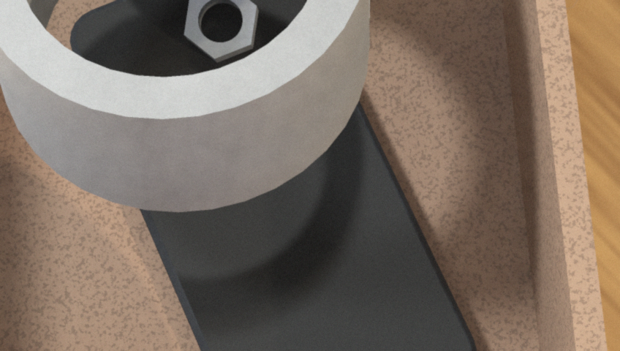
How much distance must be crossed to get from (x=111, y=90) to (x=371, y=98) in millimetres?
127

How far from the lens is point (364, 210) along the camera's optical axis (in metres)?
0.58

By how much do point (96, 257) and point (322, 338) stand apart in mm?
70

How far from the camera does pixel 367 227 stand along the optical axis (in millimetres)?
578

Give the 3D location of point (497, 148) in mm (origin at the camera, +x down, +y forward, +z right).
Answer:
(-8, 594, 54)

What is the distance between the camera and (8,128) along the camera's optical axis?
23.52 inches

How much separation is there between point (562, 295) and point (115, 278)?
135 mm

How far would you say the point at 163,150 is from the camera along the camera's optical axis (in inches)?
19.67

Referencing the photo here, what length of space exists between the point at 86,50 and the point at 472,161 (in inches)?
4.57

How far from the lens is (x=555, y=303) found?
53.3cm

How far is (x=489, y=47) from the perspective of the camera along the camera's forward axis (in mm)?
605

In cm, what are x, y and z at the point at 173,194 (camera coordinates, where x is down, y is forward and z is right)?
(0.5, 52.0, -3.4)

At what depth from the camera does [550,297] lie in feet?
1.78

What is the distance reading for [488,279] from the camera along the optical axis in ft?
1.91

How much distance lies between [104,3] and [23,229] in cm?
7.3

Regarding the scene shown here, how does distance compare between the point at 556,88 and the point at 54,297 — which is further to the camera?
the point at 54,297

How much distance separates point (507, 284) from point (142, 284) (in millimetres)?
102

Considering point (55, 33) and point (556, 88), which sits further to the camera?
point (55, 33)

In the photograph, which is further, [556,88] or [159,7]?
[159,7]

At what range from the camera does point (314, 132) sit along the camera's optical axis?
0.52m

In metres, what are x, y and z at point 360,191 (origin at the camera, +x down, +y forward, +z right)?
(0.005, 0.581, 0.014)
